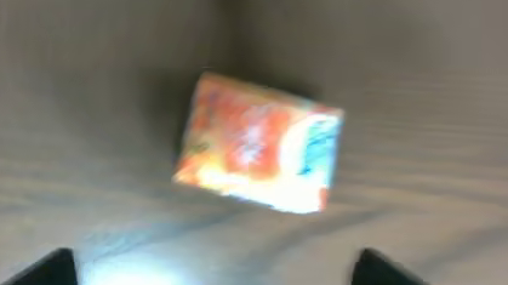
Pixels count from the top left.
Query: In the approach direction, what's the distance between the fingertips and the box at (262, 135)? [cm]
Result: 9 cm
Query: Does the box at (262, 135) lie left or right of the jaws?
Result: right
